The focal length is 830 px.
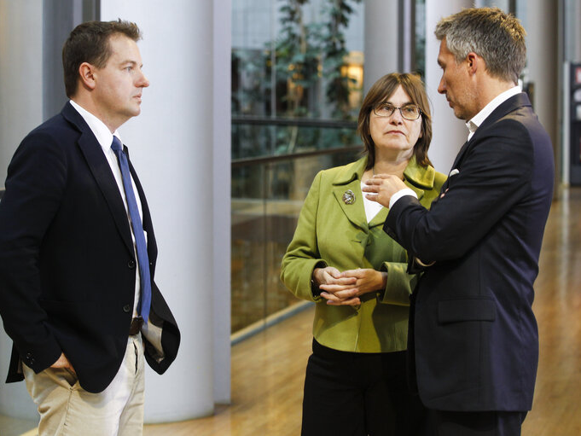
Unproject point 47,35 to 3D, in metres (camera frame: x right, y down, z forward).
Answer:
(-1.14, -0.86, 3.89)

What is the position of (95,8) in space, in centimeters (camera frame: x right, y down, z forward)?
(-93, -100, 397)

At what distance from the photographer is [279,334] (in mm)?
6469

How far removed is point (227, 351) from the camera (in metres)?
4.76

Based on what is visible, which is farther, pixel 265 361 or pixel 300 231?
pixel 265 361

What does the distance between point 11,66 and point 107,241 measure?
2.18 meters

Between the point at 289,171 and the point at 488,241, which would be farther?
the point at 289,171

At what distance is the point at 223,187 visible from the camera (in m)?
4.70

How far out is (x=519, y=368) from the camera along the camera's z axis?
2.09 m

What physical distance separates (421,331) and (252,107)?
13172 mm

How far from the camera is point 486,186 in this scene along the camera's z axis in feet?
6.58

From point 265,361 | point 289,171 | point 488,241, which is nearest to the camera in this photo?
point 488,241

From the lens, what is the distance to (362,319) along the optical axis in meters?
2.55

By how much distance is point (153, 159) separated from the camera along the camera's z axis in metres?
4.14

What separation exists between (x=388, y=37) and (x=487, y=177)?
6.04 metres

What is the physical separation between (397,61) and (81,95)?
5900 mm

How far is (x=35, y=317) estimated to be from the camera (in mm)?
2000

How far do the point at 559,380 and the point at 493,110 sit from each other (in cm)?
353

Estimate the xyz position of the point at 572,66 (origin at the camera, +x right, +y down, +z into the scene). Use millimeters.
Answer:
(5891, -3160, 17285)

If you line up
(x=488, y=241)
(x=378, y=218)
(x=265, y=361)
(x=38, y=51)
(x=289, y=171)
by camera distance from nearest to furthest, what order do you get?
(x=488, y=241) < (x=378, y=218) < (x=38, y=51) < (x=265, y=361) < (x=289, y=171)

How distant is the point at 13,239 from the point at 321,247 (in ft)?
3.30

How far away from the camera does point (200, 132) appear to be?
14.1 feet

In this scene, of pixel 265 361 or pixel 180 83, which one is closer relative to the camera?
pixel 180 83
